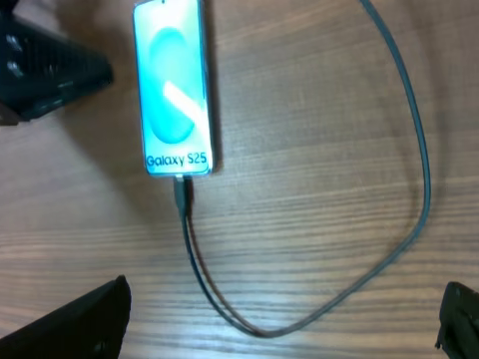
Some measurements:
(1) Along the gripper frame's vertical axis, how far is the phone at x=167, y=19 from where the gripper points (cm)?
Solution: It's 8.1 centimetres up.
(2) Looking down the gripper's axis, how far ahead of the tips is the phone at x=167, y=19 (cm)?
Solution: 22.4 centimetres ahead.
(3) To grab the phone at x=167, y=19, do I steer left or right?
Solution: Should be left.
